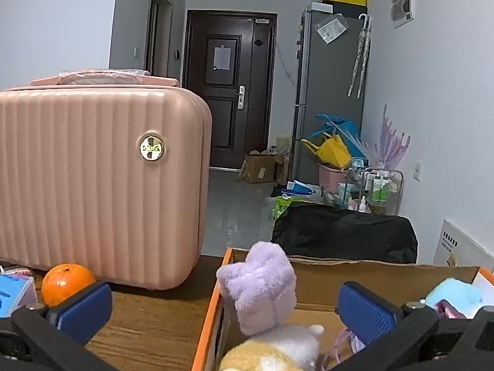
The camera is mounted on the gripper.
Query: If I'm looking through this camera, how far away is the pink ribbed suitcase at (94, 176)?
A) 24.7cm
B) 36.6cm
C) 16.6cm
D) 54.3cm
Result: B)
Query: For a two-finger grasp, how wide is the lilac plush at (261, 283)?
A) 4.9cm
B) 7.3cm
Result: A)
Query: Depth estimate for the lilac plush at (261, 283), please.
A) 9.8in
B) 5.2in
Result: A)
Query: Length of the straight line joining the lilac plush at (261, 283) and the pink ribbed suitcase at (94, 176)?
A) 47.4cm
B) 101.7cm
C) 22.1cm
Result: C)
